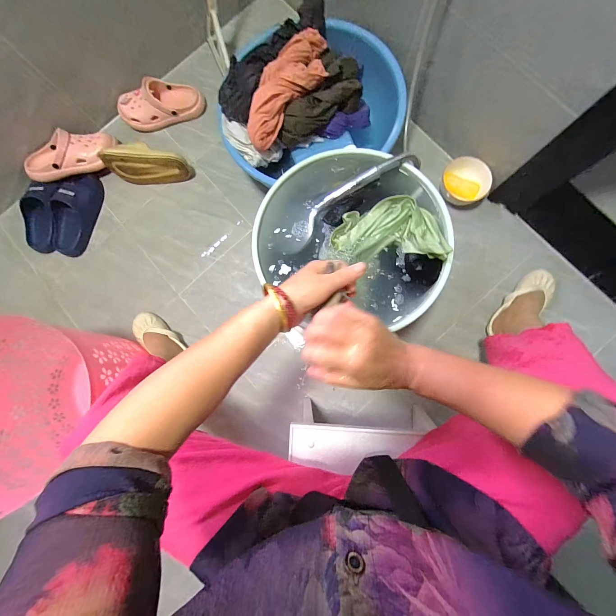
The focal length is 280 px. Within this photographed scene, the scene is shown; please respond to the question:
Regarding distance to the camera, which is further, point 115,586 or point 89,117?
point 89,117

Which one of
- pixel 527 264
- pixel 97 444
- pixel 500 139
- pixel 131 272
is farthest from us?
pixel 131 272

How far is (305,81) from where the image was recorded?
0.644m

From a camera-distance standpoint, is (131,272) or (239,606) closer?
(239,606)

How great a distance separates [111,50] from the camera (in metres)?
0.858

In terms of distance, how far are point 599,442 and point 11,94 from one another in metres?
1.389

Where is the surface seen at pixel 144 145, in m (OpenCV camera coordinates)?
(-0.493, -0.488, 0.831)

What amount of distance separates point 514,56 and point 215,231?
823 millimetres

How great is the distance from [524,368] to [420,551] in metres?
0.471

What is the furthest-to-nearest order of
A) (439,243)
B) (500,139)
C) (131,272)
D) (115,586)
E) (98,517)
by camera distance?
1. (131,272)
2. (500,139)
3. (439,243)
4. (98,517)
5. (115,586)

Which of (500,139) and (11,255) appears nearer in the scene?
(500,139)

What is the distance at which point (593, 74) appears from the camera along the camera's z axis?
464mm

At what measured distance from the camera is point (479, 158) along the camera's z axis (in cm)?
75.8

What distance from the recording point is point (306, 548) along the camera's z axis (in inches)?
8.15

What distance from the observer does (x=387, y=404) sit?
0.758 m

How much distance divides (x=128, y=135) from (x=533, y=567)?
4.696 feet

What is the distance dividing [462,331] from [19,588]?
2.827ft

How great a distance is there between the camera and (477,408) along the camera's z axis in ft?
0.885

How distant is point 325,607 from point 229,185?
3.254 feet

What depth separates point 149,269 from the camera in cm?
88.8

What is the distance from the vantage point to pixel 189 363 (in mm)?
267

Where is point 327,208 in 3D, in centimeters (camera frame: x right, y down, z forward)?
(3.5, -18.0, 50.0)

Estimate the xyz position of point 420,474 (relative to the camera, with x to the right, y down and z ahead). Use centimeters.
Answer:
(16.3, 24.0, 40.0)
